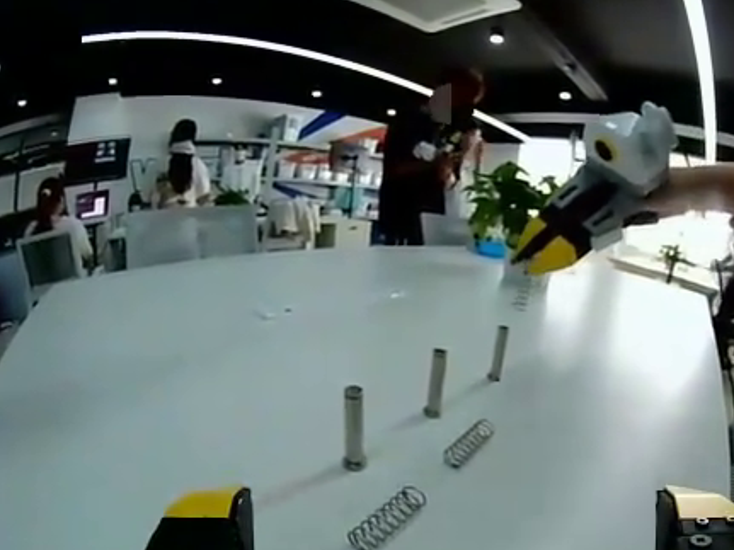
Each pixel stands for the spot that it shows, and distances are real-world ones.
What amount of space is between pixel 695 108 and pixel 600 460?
479.6 centimetres

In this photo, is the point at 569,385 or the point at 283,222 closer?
the point at 569,385

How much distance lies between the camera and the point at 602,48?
2.516 metres

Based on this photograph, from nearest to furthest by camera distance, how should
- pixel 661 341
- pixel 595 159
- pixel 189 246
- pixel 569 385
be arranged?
pixel 595 159, pixel 569 385, pixel 661 341, pixel 189 246

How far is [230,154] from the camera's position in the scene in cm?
411.5

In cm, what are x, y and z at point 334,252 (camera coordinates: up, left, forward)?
(7.2, 10.5, 115.9)

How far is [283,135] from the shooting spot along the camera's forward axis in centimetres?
474.3

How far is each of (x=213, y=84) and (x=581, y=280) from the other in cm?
490.3

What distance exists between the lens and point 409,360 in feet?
1.278

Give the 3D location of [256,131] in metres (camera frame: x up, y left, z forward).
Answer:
(2.008, 1.596, 4.593)

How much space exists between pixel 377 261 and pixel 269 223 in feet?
6.637

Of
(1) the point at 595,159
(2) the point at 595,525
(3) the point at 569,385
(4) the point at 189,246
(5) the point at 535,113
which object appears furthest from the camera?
(5) the point at 535,113

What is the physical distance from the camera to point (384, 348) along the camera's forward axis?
417 millimetres

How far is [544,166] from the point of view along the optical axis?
16.099 feet

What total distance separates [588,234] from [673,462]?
0.219 metres

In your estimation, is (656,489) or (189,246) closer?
(656,489)

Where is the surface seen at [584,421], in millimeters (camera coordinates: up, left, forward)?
(-130, -196, 264)

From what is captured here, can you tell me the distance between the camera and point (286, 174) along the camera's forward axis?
457.4 centimetres

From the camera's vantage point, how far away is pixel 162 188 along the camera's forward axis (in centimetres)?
197.1

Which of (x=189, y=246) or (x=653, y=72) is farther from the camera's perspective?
(x=653, y=72)

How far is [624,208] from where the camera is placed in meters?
0.259

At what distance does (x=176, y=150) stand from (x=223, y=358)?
212.0 centimetres

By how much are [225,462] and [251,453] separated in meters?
0.020
